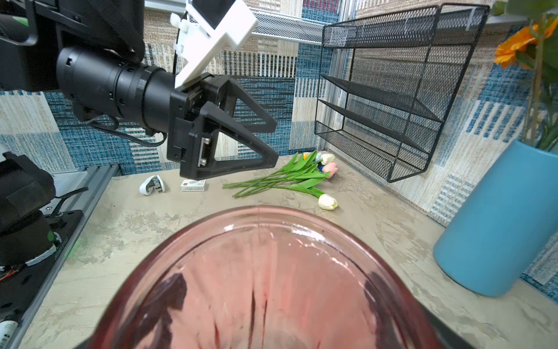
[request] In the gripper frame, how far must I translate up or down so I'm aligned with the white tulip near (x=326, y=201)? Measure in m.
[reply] It's 0.171 m down.
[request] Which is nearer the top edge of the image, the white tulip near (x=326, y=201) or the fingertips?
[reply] The white tulip near (x=326, y=201) is nearer the top of the image than the fingertips.
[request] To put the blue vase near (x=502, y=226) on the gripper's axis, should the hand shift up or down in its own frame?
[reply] Go down.
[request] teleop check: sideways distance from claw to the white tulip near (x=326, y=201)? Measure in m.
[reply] From here, 0.120 m right.
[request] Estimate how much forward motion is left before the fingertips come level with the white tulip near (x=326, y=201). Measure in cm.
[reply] About 30.9 cm along the axis.
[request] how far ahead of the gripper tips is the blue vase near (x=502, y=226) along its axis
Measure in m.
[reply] 0.141 m from the fingertips.
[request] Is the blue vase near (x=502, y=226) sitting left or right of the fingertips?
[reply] Right!
